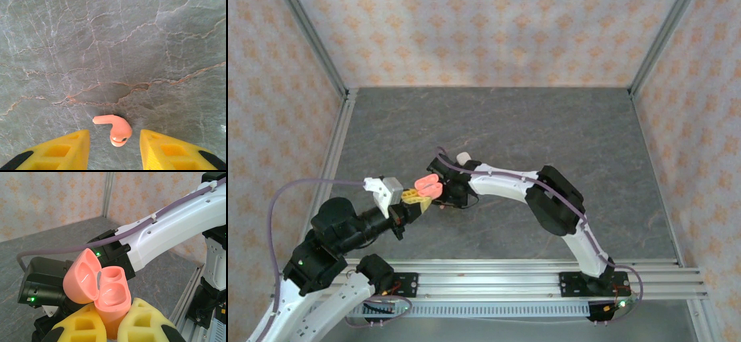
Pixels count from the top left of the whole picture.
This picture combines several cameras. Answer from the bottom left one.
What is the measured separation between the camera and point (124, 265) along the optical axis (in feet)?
0.631

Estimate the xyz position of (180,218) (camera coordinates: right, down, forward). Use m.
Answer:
(0.094, -0.053, 0.187)

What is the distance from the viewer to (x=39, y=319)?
0.251m

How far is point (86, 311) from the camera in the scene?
0.079 m

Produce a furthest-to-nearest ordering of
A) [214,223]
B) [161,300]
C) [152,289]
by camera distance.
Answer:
[152,289] → [161,300] → [214,223]

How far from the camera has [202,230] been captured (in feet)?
0.671

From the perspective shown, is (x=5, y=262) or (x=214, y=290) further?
(x=5, y=262)

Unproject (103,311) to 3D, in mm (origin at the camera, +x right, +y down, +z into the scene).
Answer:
(-4, 28, 71)

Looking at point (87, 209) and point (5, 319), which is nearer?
point (5, 319)

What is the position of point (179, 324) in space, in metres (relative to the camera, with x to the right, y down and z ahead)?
(0.215, 0.212, 0.433)

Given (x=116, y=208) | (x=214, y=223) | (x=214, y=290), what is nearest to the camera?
(x=214, y=223)

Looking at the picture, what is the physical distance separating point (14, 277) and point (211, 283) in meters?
0.624

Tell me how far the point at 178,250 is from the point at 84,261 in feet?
2.730

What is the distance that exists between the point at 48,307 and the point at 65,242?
480mm

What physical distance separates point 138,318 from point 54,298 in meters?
0.163

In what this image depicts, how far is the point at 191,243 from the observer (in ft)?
2.468

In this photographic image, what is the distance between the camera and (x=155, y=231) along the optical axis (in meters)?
0.188

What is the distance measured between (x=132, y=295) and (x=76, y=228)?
52.5 cm

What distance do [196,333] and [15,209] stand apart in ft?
2.709

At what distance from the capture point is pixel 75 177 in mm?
735

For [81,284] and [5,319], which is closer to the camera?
[81,284]

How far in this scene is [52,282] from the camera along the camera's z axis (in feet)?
0.616

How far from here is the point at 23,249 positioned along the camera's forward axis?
1.929 ft
